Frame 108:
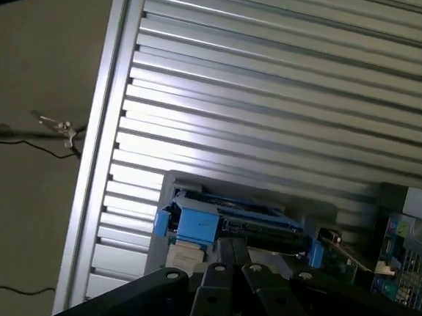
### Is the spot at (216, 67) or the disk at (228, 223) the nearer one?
The disk at (228, 223).

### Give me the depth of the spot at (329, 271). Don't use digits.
Twelve inches.

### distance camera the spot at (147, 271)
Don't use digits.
Fourteen inches.

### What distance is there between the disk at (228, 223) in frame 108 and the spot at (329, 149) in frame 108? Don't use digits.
Nine inches.

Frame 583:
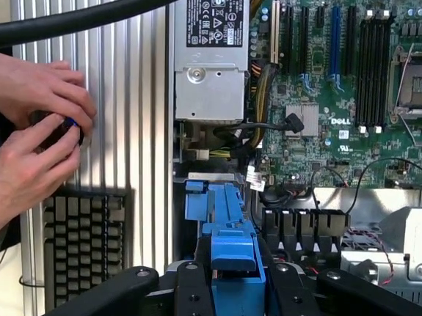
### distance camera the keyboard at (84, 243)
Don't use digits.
Sixteen inches.

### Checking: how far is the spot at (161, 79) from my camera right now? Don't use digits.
Seventeen inches.

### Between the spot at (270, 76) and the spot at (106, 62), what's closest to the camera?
The spot at (270, 76).

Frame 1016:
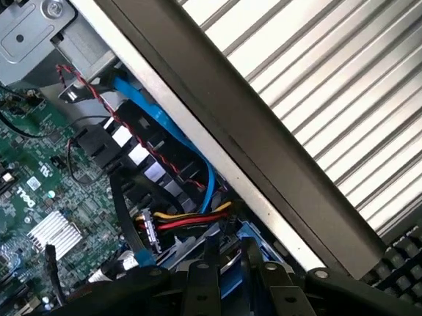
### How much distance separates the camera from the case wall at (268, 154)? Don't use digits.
Seven inches.

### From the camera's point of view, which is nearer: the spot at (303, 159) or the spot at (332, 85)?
The spot at (303, 159).

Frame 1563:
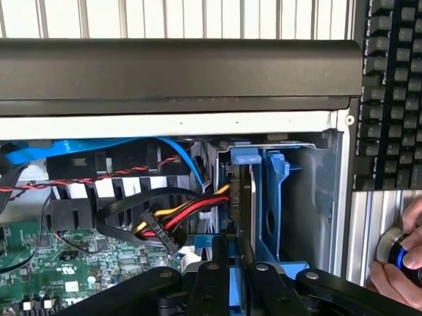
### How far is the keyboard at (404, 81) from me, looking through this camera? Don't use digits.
Twelve inches.

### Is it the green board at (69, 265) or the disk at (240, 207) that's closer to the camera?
The disk.

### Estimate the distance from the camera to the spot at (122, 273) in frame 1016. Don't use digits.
Eleven inches.

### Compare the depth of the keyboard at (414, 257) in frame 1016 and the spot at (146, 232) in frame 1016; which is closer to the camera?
The spot at (146, 232) in frame 1016.

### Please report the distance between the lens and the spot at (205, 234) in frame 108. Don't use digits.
Eight inches.

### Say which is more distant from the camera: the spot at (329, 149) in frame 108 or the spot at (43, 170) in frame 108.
The spot at (43, 170) in frame 108.

